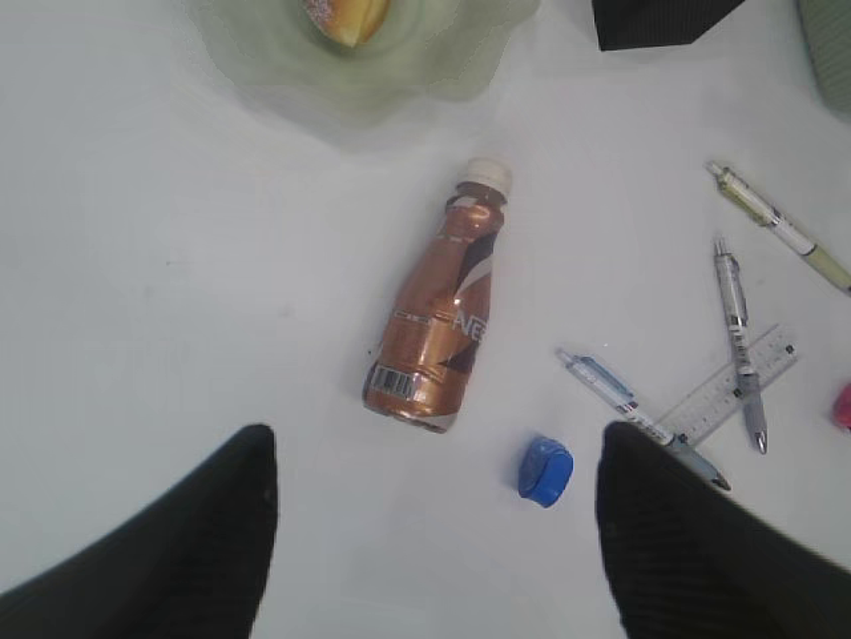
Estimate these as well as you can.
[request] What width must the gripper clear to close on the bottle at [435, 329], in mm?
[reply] I'd put it at 50 millimeters.
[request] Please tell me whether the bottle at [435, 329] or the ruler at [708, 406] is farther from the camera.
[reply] I'd go with the ruler.
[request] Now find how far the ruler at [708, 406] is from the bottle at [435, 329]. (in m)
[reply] About 0.21 meters.
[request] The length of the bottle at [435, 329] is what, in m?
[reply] That's around 0.16 meters.
